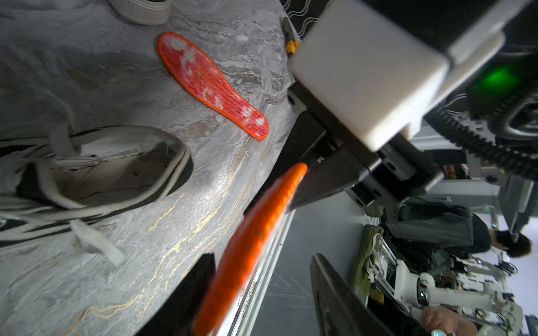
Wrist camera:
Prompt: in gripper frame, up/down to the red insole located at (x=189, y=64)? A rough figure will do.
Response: Up 8 cm.

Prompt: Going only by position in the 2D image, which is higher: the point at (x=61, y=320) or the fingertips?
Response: The fingertips.

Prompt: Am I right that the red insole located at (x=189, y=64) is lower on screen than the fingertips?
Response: No.

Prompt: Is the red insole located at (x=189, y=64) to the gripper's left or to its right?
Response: Left.

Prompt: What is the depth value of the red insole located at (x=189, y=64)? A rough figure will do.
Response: 31 cm.

